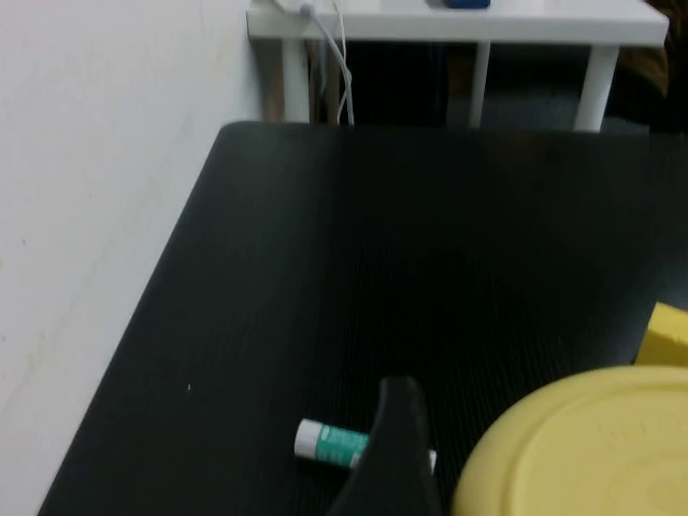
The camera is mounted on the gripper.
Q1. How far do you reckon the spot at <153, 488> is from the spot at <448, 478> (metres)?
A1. 0.166

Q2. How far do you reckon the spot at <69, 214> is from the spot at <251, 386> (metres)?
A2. 0.155

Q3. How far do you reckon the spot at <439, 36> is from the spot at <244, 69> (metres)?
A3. 0.257

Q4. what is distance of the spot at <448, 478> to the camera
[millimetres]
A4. 374

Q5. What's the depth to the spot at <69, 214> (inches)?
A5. 15.2

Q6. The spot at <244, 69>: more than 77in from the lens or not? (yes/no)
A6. no

